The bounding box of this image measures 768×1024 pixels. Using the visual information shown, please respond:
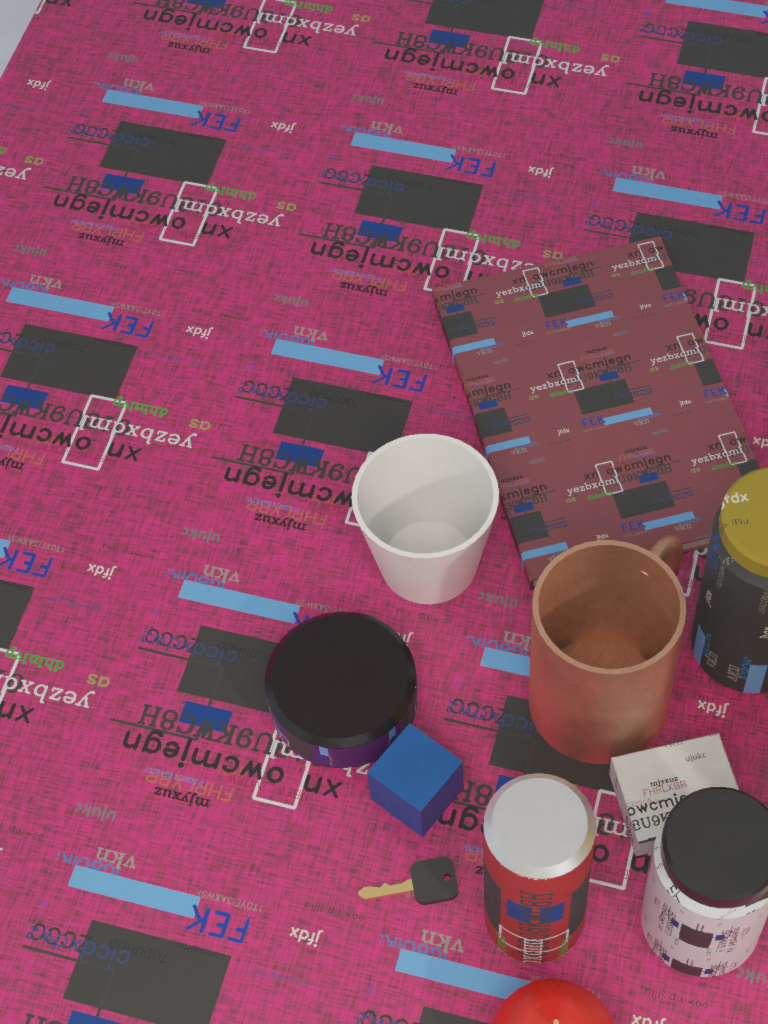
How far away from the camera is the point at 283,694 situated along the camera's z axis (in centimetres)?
101.3

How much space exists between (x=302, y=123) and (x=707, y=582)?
0.494m

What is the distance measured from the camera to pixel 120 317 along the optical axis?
1203 mm

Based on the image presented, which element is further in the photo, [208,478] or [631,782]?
[208,478]

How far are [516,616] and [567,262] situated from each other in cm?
25.8

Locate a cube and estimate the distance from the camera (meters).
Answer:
[416, 780], 0.980 meters

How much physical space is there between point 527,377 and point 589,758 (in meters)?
0.258

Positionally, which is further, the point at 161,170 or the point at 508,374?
the point at 161,170

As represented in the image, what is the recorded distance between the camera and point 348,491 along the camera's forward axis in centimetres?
112.3

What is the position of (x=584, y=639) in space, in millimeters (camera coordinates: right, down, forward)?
(116, 74, 1055)

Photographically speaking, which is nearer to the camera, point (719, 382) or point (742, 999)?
point (742, 999)

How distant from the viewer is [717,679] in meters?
1.033

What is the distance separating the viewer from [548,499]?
1098 millimetres

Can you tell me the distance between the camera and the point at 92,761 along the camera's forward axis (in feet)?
3.398

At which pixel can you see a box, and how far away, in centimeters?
(665, 783), 98.7 centimeters

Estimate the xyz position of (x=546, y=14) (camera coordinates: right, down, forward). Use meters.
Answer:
(0.118, -0.362, 1.330)

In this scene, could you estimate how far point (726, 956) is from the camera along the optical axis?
3.025 ft

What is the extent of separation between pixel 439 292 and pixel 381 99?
18.9cm

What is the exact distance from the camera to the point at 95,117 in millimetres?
1298
